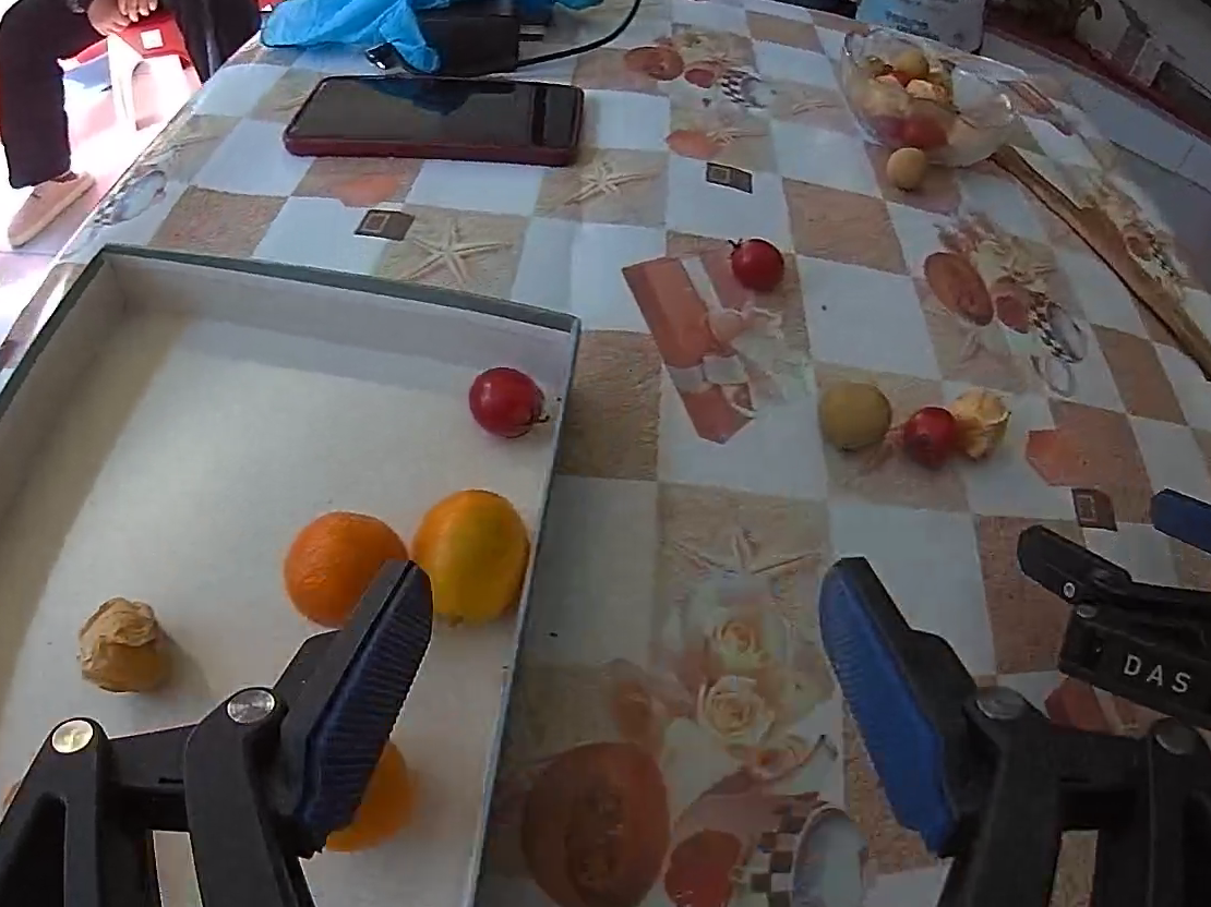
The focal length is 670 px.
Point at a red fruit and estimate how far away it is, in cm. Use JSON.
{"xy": [511, 401], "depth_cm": 21.6}
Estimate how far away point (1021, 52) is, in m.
1.517
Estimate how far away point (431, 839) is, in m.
0.148
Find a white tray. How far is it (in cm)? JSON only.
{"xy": [336, 287], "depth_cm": 22.0}
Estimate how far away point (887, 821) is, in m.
0.165
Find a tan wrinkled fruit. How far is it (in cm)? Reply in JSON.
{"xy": [126, 643], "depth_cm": 13.9}
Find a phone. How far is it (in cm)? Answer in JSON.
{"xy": [436, 120], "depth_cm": 32.6}
